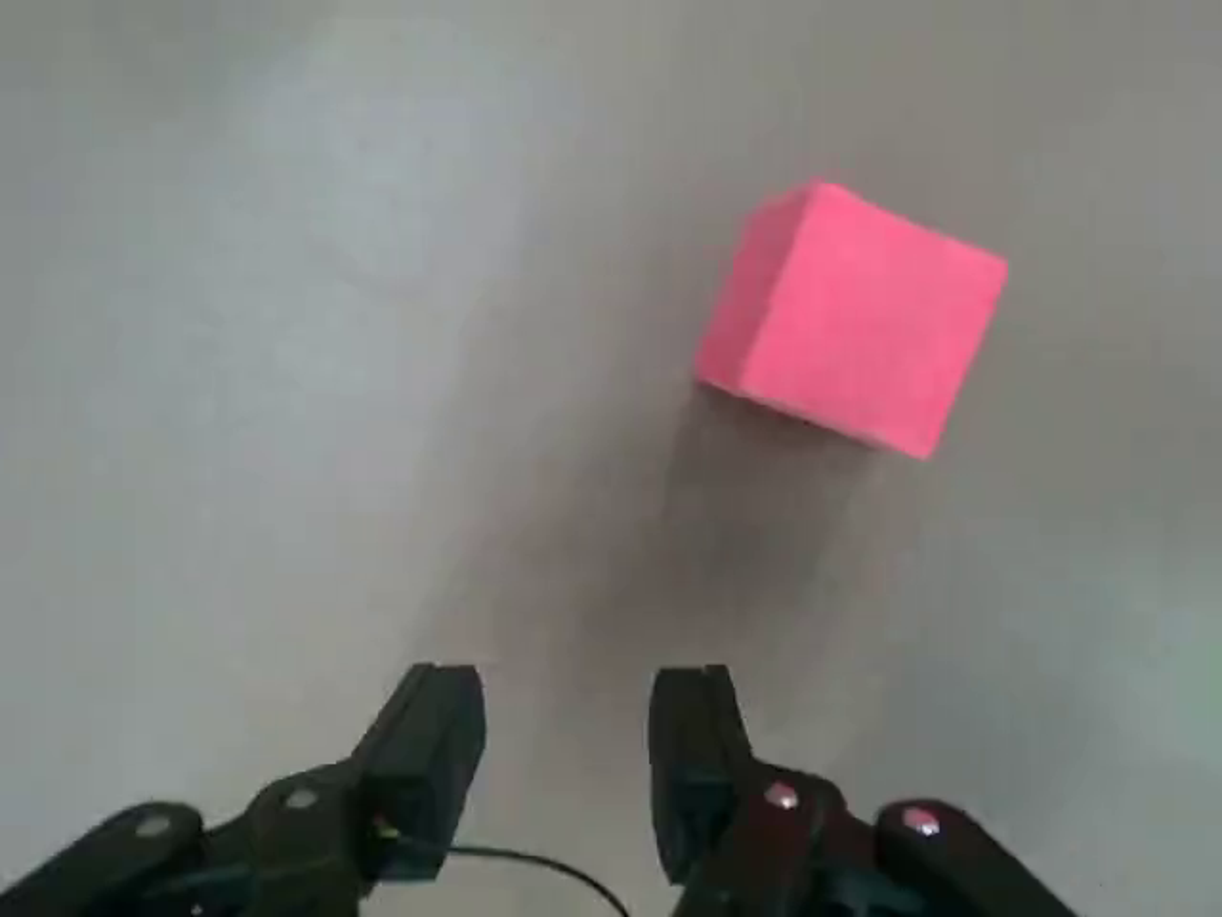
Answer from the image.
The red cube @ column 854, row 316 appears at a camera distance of 20 cm.
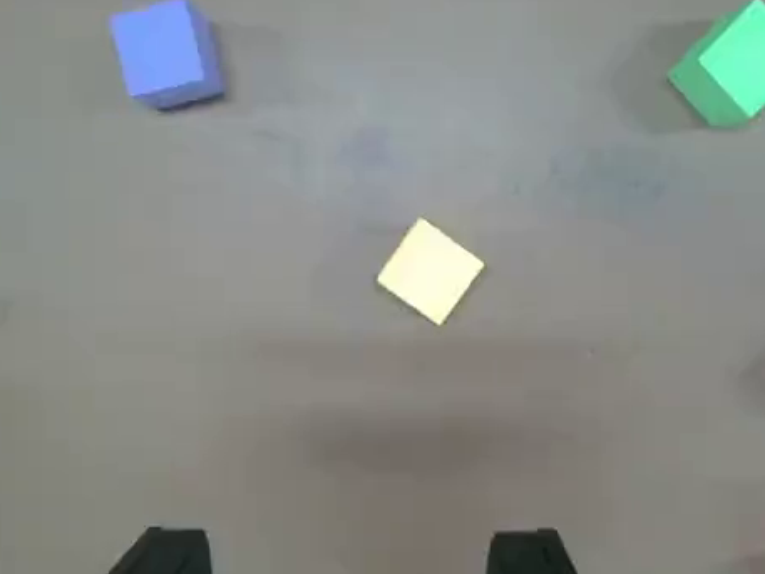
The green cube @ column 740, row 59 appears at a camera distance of 48 cm.
